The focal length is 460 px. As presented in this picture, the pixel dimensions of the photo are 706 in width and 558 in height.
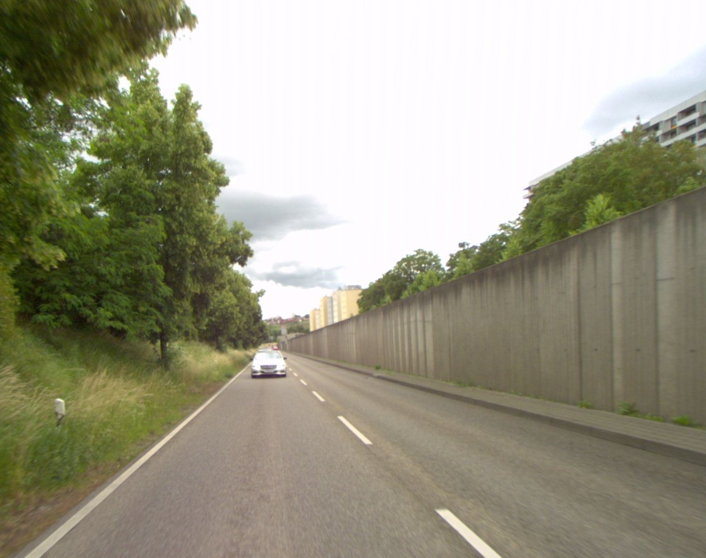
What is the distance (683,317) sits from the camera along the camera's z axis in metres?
7.51

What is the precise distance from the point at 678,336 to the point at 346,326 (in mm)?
28628

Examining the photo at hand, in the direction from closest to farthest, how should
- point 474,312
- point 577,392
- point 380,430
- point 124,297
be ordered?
point 380,430, point 577,392, point 474,312, point 124,297

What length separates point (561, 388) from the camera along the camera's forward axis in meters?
10.1

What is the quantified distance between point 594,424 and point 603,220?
34.4 meters

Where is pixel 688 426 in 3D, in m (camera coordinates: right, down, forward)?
(4.66, 2.17, 7.26)

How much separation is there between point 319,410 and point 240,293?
27363 mm

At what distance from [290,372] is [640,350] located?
22080mm

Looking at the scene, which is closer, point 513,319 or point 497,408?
point 497,408

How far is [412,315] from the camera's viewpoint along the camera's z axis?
19.7 m

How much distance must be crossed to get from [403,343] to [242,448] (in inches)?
555

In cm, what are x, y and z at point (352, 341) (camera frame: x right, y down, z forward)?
(-28, 454, 3310)

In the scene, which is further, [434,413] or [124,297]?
[124,297]

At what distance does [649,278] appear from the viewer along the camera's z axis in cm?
810

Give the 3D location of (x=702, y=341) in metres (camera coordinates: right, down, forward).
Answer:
(4.64, 0.93, 7.18)

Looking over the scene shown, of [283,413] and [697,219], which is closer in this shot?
[697,219]

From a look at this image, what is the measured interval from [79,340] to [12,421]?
324 inches

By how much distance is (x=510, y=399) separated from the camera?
11.8m

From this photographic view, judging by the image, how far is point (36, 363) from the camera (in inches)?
366

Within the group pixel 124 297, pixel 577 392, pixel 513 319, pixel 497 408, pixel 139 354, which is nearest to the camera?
pixel 577 392

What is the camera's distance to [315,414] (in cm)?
1100

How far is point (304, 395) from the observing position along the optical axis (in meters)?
15.4

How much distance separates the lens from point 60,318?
14008 millimetres
